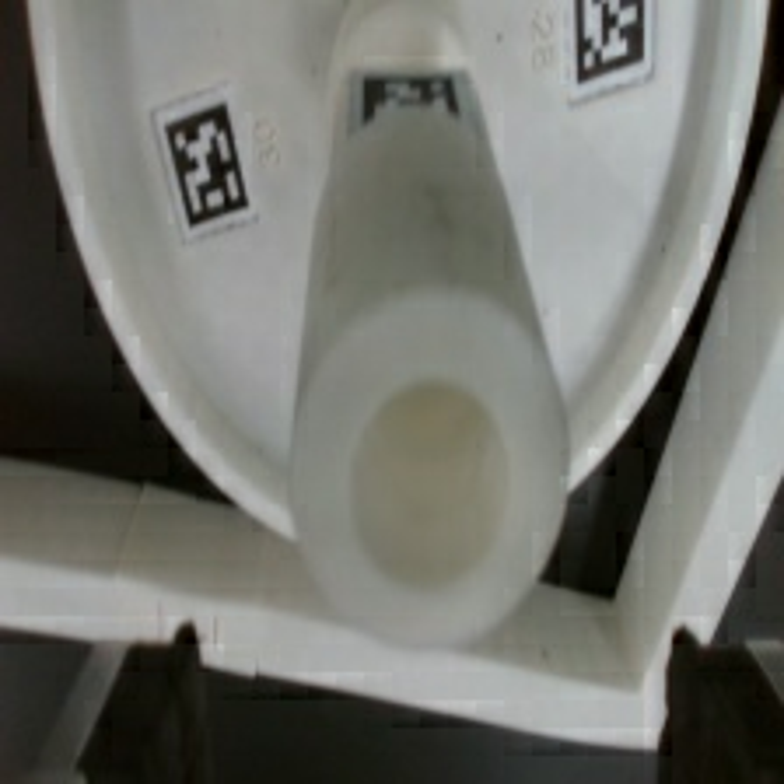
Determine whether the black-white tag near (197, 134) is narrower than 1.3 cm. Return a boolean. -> false
